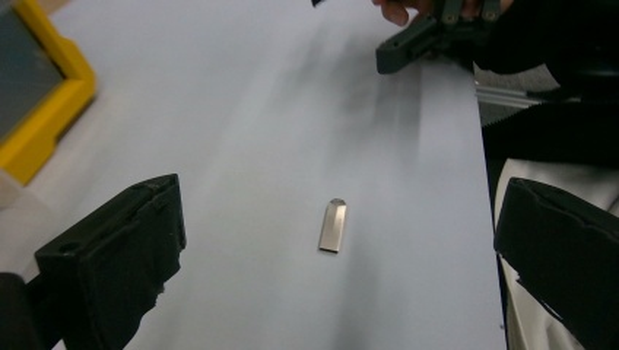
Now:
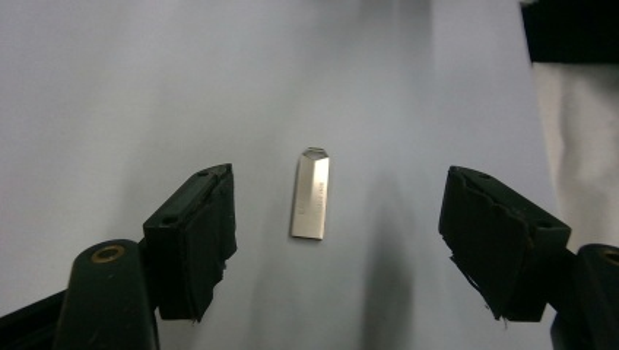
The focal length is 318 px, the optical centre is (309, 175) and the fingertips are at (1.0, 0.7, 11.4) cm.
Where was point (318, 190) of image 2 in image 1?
[338, 223]
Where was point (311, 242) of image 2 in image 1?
[331, 254]
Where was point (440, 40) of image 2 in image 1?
[424, 136]
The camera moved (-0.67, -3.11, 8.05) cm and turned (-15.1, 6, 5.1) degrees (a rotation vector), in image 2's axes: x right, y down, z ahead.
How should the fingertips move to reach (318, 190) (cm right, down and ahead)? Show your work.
In image 1: (338, 223)
Lens distortion: small
Without the rotation = (338, 223) rotated by (15.1, -6, -5.1) degrees = (305, 137)
Parallax in y = 137 − 190 = -53 px
Pixels from centre = 137 − 175 = -38 px
Depth = (focal length × move down − pixels from centre × move ahead) / parallax = (318 × (-3.11) − (-38) × 8.05) / (-53) = (-988.98 − (-305.9)) / (-53) = -683.08 / (-53) = 12.9 cm
Right of the camera = (x − centre x) × depth / focal length = (318 − 309) × 12.9 / 318 = 0.4 cm
Down from the camera = (y − centre y) × depth / focal length = (190 − 175) × 12.9 / 318 = 0.6 cm
Offset = (right, down, depth) − fingertips = (0.4, 0.6, 12.9) − (1.0, 0.7, 11.4) = (-0.6, -0.1, 1.5) cm
Would the fingertips close on that exact spot? no
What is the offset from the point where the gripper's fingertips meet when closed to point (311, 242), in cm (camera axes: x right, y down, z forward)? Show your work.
In image 1: (331, 254)
Lens distortion: small
Without the rotation = (331, 254) rotated by (15.1, -6, -5.1) degrees = (300, 168)
Parallax in y = 168 − 242 = -74 px
Pixels from centre = 168 − 175 = -7 px
Depth = (focal length × move down − pixels from centre × move ahead) / parallax = (318 × (-3.11) − (-7) × 8.05) / (-74) = (-988.98 − (-56.35)) / (-74) = -932.63 / (-74) = 12.6 cm
Right of the camera = (x − centre x) × depth / focal length = (311 − 309) × 12.6 / 318 = 0.1 cm
Down from the camera = (y − centre y) × depth / focal length = (242 − 175) × 12.6 / 318 = 2.7 cm
Offset = (right, down, depth) − fingertips = (0.1, 2.7, 12.6) − (1.0, 0.7, 11.4) = (-0.9, 2.0, 1.2) cm
Would the fingertips close on that exact spot? no
